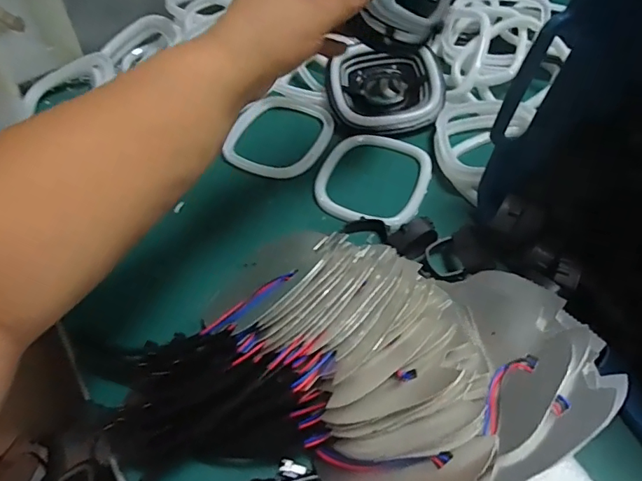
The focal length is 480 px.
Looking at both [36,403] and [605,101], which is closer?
[605,101]

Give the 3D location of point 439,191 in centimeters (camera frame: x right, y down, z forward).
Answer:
(13.1, -5.6, 53.2)

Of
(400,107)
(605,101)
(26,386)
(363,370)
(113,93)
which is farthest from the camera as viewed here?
(26,386)

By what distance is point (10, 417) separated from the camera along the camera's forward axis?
3.142 ft

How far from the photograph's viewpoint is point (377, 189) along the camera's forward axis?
52.6 centimetres

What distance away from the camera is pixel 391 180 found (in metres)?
0.531

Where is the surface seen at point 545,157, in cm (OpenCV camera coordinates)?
(19.9, -7.4, 42.5)

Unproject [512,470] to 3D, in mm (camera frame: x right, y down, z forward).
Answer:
(124, 149, 325)

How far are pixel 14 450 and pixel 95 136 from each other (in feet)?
3.228

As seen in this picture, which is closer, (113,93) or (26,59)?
(113,93)

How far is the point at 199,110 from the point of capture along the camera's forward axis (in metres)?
0.301

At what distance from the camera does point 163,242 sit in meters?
0.500

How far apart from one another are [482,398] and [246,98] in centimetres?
26.3

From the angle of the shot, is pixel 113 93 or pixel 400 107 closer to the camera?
pixel 113 93

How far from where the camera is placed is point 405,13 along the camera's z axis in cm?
37.4

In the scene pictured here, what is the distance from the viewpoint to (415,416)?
32.9 centimetres

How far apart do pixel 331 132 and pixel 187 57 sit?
0.304 m

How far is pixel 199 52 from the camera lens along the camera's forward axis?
29.1cm

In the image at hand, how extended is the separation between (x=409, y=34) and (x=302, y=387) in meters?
0.299

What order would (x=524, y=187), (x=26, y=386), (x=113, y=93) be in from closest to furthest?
(x=113, y=93) → (x=524, y=187) → (x=26, y=386)

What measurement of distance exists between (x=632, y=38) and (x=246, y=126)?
0.404m

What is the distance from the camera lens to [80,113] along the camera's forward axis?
27.5cm

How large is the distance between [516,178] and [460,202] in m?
0.090
